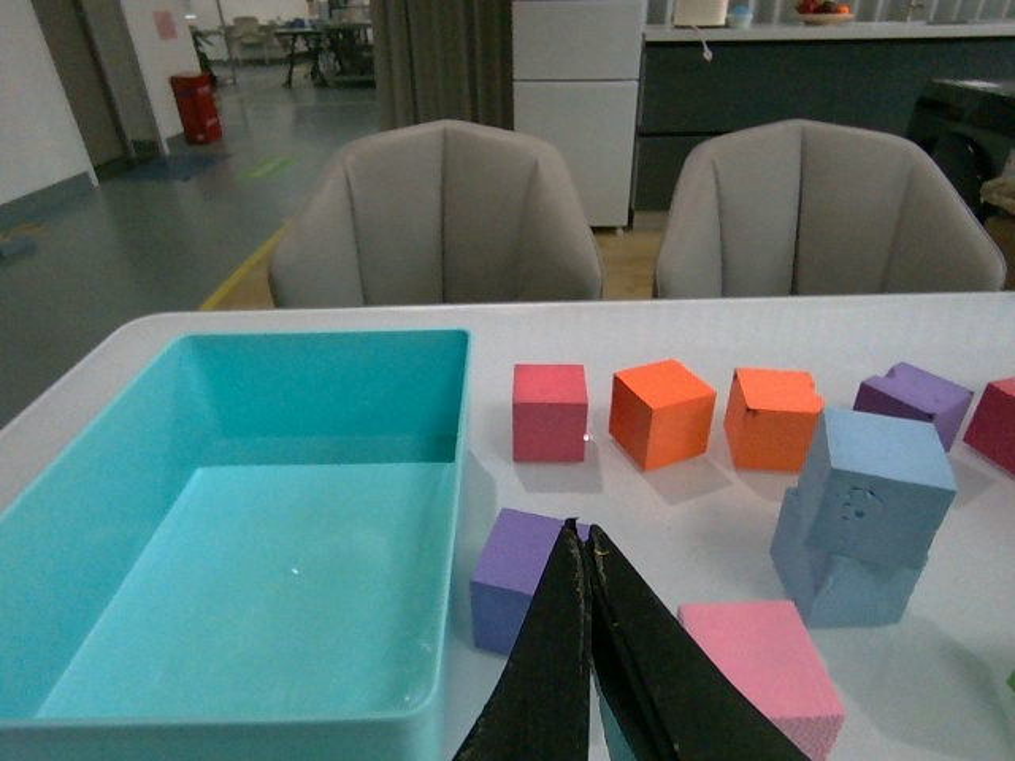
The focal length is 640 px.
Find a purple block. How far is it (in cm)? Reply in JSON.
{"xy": [522, 579], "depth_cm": 33.9}
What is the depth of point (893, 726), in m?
0.333
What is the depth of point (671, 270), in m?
0.896
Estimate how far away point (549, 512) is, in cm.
47.6
